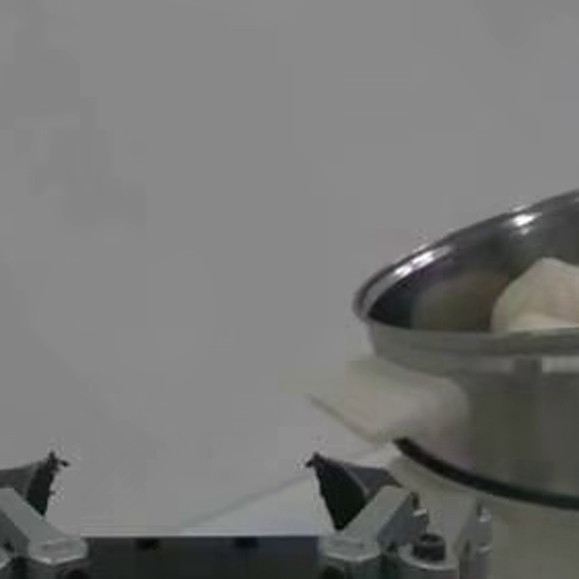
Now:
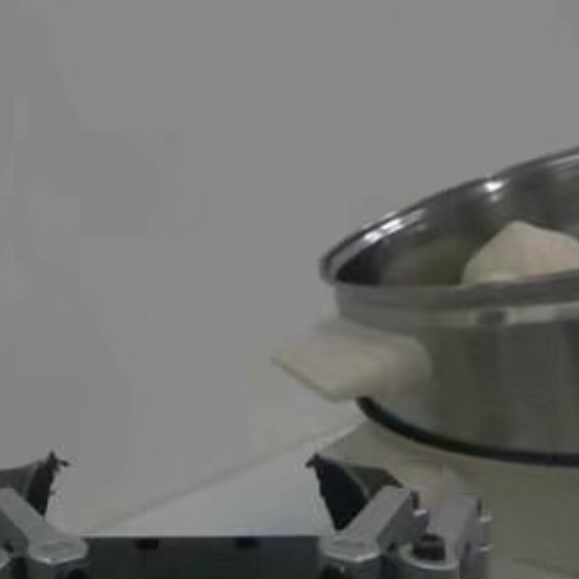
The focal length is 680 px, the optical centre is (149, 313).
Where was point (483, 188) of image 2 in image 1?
[513, 222]
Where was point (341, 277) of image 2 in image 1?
[373, 314]
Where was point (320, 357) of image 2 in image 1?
[355, 396]
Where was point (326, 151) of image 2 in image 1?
[353, 177]
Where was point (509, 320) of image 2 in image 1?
[545, 368]
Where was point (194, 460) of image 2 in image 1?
[220, 482]
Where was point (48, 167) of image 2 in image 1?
[78, 194]
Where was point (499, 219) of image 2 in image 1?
[530, 253]
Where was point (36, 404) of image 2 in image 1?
[64, 426]
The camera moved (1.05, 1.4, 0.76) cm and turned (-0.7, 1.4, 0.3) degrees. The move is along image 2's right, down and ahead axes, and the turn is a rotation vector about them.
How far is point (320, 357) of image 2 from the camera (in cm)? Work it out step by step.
Match in image 1: (355, 396)
Lens distortion: small
Without the rotation = (355, 396) rotated by (0.7, -1.4, -0.3) degrees = (337, 386)
Disparity in y = 386 − 357 = 29 px
Pixels from centre = 386 − 313 = 73 px
Depth = (focal length × move down − pixels from centre × move ahead) ÷ disparity = (680 × 1.4 − 73 × 0.76) ÷ 29 = (952 − 55.48) ÷ 29 = 896.52 ÷ 29 = 30.9 cm
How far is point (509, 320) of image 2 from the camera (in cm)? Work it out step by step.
Match in image 1: (545, 368)
Lens distortion: small
Without the rotation = (545, 368) rotated by (0.7, -1.4, -0.3) degrees = (523, 357)
Disparity in y = 357 − 320 = 37 px
Pixels from centre = 357 − 313 = 44 px
Depth = (focal length × move down − pixels from centre × move ahead) ÷ disparity = (680 × 1.4 − 44 × 0.76) ÷ 37 = (952 − 33.44) ÷ 37 = 918.56 ÷ 37 = 24.8 cm
